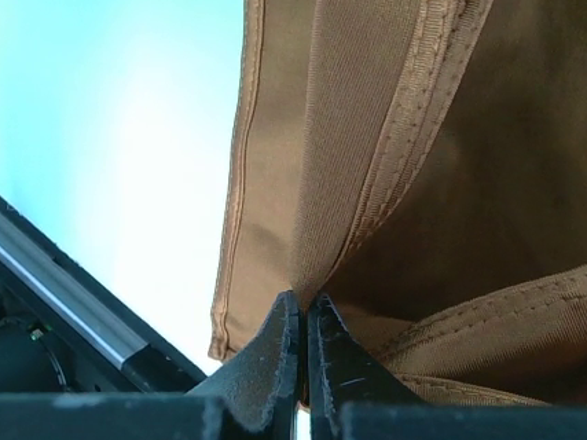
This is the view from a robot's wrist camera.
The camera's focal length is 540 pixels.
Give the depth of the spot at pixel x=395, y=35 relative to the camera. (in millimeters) ~129 millimeters.
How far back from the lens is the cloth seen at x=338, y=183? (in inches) ~5.3 inches.
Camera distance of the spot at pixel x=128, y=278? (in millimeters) ~296 millimeters.
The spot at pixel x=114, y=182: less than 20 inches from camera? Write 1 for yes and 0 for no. 1
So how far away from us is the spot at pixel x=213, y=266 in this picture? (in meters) ~0.255 meters.
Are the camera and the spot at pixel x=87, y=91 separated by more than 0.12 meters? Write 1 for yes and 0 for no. 1
